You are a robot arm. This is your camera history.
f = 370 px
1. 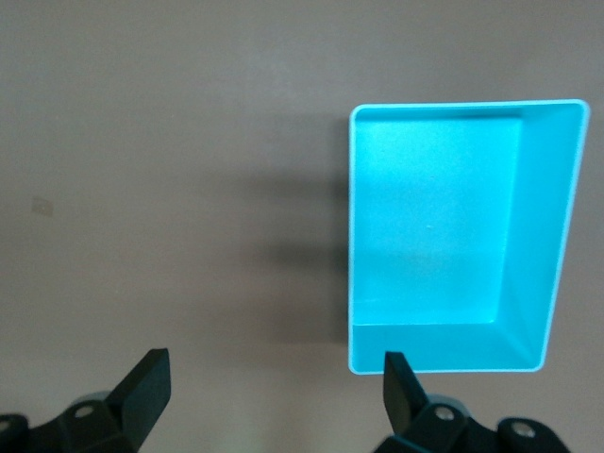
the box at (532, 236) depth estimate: 46.2 centimetres
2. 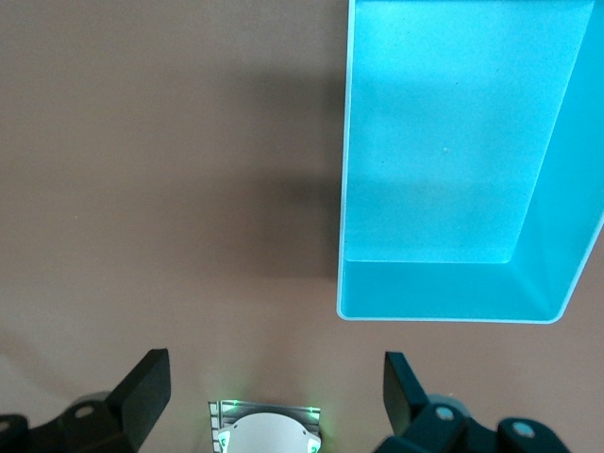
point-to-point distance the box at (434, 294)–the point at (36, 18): 50.8 centimetres
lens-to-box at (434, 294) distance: 42.4 centimetres
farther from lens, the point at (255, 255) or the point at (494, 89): the point at (255, 255)
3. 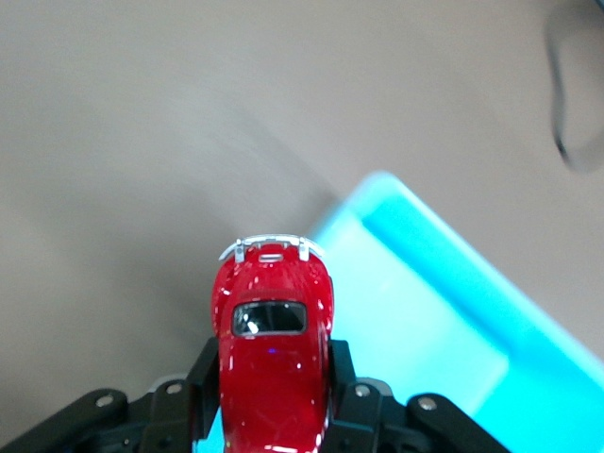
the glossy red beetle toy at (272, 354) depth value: 12.4 centimetres
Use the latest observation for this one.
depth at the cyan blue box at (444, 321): 33.3 centimetres
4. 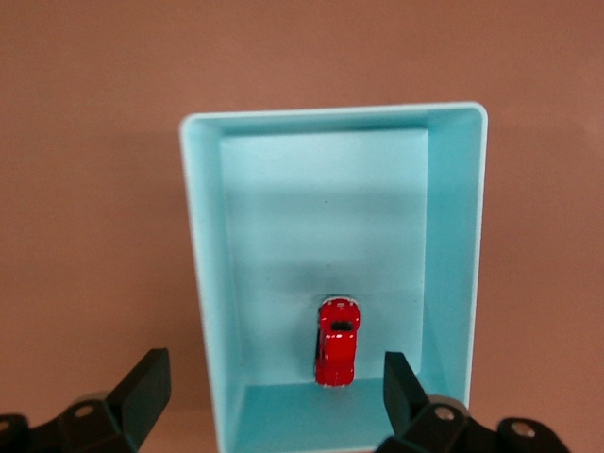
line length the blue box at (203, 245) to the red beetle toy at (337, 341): 18.1 centimetres
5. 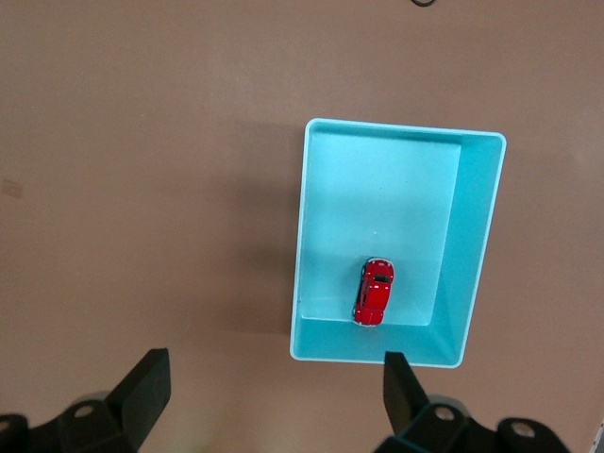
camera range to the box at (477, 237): 48.4 centimetres
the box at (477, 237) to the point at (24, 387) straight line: 76.3 centimetres
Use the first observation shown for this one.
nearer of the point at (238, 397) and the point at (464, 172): the point at (464, 172)
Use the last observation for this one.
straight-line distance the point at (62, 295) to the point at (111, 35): 40.0 centimetres
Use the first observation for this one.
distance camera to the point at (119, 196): 50.4 centimetres
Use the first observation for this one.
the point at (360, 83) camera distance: 46.4 centimetres
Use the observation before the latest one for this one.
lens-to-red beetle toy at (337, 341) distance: 39.5 centimetres
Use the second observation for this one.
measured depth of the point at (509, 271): 45.6 centimetres
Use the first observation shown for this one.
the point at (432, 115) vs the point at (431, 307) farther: the point at (431, 307)
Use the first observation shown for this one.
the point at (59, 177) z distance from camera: 49.8 centimetres
